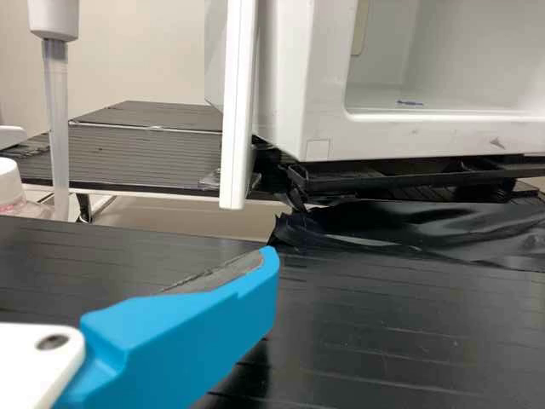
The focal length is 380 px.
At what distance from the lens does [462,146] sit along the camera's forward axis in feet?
0.937

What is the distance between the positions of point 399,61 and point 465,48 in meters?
0.098

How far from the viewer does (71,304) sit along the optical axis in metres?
0.171

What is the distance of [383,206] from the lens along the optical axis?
0.932 ft

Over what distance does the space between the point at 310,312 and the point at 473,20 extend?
41.5 cm

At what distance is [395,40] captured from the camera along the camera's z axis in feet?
1.688

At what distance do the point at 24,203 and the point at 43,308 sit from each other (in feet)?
0.432

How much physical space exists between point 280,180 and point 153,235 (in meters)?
0.123

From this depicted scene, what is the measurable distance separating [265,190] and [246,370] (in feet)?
0.596

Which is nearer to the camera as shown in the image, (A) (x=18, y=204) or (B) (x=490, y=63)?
(A) (x=18, y=204)

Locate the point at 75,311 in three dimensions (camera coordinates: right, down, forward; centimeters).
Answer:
(-8.5, 4.7, 16.7)

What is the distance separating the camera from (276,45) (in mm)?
237

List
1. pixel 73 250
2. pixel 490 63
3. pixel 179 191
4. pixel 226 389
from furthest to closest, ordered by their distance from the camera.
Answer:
pixel 490 63 → pixel 179 191 → pixel 73 250 → pixel 226 389

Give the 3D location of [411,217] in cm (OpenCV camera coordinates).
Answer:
(10.3, 1.0, 28.5)

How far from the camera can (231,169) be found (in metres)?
0.242

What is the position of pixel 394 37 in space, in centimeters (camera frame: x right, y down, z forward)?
(16.3, -22.0, 51.3)

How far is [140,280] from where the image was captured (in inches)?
7.51

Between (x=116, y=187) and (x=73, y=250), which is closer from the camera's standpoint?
(x=73, y=250)

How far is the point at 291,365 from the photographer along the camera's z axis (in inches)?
5.75

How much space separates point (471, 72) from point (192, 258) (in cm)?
39.5

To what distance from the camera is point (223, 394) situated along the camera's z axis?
0.132 metres

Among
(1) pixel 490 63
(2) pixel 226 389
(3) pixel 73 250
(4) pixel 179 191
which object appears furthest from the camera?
(1) pixel 490 63
